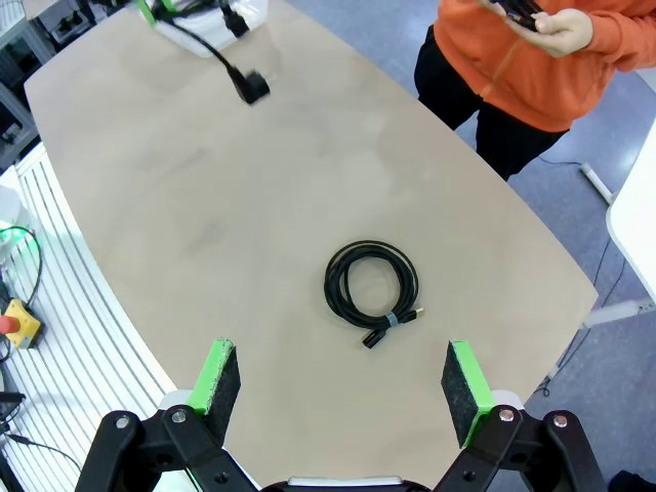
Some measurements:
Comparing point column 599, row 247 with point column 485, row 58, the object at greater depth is point column 599, row 247.
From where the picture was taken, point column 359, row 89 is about 61 centimetres away.
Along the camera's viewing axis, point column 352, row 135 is 59 centimetres out.
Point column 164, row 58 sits 63 centimetres from the camera.
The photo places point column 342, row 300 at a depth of 50 centimetres.
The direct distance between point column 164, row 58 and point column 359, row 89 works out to 40 centimetres.
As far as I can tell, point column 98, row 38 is 66 centimetres from the camera.
